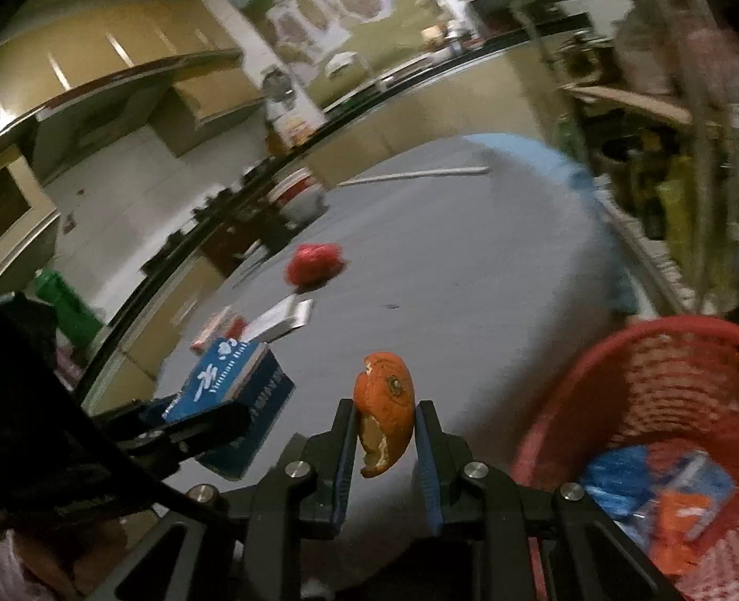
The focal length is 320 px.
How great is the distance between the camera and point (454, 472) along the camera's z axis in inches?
2.97

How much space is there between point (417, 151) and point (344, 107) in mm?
1505

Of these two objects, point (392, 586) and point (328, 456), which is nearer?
point (328, 456)

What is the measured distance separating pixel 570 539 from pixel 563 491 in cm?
1.8

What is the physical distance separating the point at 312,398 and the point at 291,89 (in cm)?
215.7

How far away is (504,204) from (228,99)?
1907 mm

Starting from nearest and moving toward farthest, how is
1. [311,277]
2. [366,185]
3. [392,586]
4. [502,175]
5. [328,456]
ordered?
1. [328,456]
2. [392,586]
3. [502,175]
4. [311,277]
5. [366,185]

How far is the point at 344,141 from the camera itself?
4.919 feet

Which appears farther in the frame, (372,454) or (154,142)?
(154,142)

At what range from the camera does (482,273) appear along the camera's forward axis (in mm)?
227

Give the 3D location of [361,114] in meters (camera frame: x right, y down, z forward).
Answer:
(-0.047, -0.920, 1.389)

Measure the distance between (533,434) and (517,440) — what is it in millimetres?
12

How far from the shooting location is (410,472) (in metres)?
0.14

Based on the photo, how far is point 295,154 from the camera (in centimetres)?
154.0

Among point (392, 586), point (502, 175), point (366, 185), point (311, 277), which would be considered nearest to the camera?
point (392, 586)

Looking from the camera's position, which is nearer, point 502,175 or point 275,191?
point 502,175

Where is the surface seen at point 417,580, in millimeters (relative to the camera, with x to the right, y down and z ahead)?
(29, 179, 145)

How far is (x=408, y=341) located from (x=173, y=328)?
2.757 ft

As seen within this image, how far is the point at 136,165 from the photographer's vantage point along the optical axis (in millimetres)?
1244

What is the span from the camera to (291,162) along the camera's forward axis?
150.9 centimetres

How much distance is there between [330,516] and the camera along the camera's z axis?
6.4 centimetres

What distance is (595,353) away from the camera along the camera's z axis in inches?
6.85

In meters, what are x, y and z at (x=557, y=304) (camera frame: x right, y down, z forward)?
(0.113, 0.001, 0.168)
